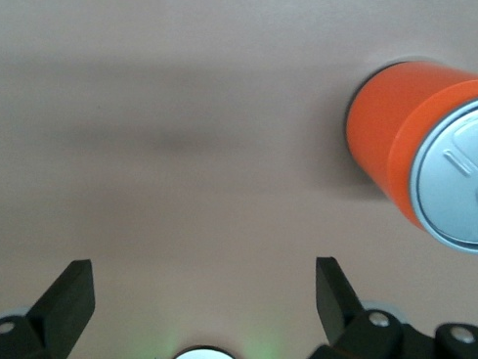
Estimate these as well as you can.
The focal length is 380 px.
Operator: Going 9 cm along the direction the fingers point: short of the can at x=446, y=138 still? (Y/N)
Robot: Y
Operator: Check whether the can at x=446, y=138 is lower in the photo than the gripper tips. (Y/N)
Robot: N
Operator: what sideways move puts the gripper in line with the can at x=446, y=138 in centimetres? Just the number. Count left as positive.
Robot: -21.4
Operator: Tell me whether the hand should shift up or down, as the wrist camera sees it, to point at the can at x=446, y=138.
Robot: up
